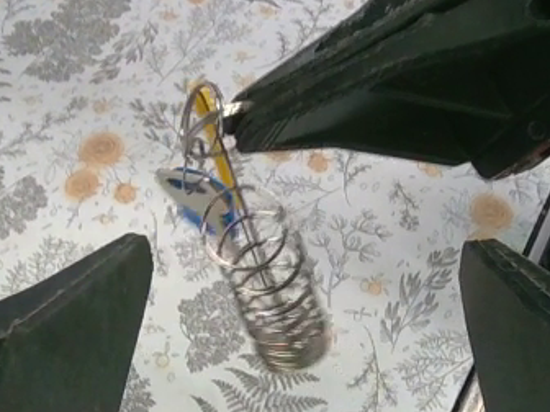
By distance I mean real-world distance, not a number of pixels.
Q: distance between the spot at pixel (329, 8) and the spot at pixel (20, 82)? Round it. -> 34 cm
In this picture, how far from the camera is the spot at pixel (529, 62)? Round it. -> 17 cm
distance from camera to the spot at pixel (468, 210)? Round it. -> 57 cm
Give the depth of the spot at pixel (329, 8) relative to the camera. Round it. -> 72 cm
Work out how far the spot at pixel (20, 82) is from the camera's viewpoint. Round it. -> 63 cm
